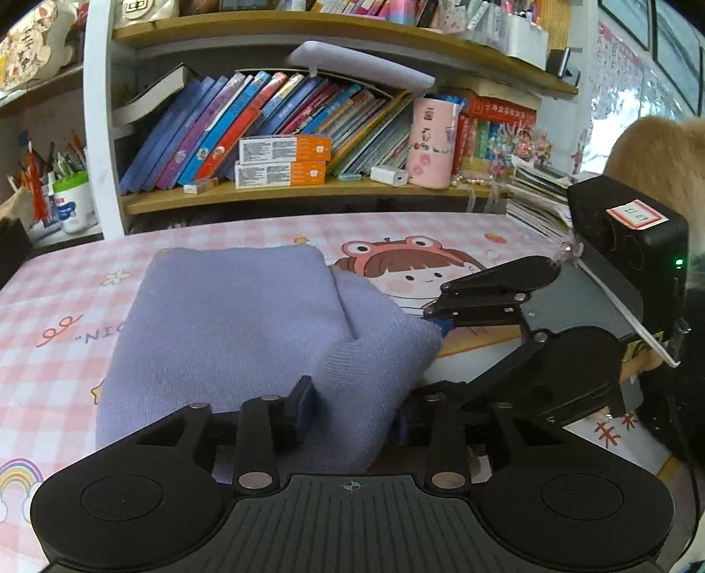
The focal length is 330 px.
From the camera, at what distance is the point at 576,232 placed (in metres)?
0.165

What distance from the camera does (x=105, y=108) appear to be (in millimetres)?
296

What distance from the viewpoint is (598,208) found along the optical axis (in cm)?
13.0

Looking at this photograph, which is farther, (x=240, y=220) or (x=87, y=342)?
(x=240, y=220)

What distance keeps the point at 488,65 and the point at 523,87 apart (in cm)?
13.3

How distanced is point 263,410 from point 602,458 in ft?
0.307

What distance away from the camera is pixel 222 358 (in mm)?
165

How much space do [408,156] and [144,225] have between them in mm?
472

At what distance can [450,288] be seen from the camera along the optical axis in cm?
22.3

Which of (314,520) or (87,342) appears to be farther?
(87,342)

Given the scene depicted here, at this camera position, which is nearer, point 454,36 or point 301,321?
point 301,321

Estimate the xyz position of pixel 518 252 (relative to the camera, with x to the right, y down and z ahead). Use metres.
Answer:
(0.252, -0.079, 0.453)

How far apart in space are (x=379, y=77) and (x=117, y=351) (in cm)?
51.2

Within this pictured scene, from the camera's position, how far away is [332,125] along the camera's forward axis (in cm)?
50.7

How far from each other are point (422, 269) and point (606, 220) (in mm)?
254

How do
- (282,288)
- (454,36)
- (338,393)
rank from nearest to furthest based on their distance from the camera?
1. (338,393)
2. (282,288)
3. (454,36)

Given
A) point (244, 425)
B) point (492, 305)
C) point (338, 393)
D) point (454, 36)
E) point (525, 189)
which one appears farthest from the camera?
point (525, 189)

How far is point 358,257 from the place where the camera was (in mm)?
388

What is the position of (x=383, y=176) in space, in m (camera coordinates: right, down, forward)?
(0.051, -0.220, 0.534)

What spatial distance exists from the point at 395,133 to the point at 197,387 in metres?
0.556

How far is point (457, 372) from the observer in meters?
0.240

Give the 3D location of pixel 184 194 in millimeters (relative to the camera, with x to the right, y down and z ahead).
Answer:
(-268, -175, 452)

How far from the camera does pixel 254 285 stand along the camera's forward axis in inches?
8.85
